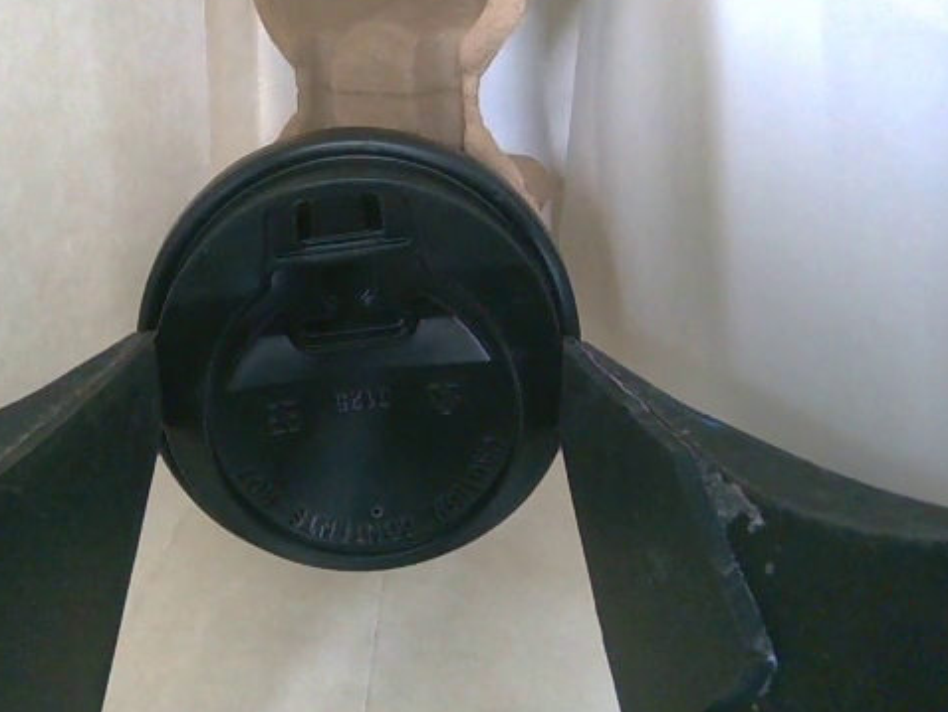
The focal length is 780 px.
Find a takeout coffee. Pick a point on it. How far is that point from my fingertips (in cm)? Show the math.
Where the fingertips would meet: at (362, 357), depth: about 14.9 cm
Takeout coffee: at (355, 278), depth: about 13.9 cm
Forward = object depth - fingertip depth = 13.9 - 14.9 = -1.0 cm
Right of the fingertips: about -0.1 cm
Down from the fingertips: about -1.5 cm
Total distance = sqrt(forward^2 + right^2 + down^2) = sqrt((-1.0)^2 + (-0.1)^2 + (-1.5)^2) = 1.8 cm
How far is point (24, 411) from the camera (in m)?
0.10
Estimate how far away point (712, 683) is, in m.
0.08
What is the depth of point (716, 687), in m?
0.08
